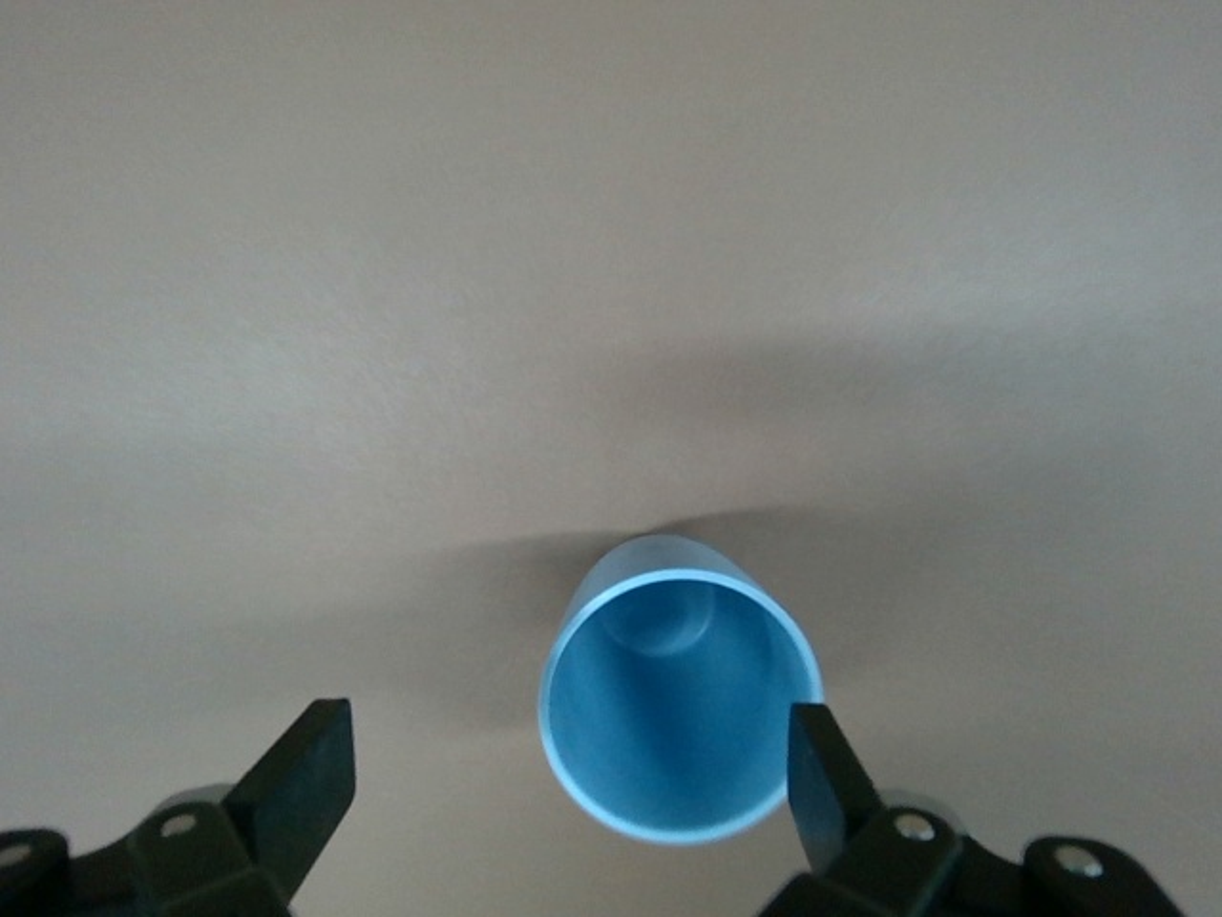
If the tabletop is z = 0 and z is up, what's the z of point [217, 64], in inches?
It's 0.0 inches up.
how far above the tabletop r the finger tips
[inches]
The tips are 5.1 inches up.
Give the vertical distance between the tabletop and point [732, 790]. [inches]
Its height is 3.4 inches.
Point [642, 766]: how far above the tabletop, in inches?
It's 2.9 inches up.
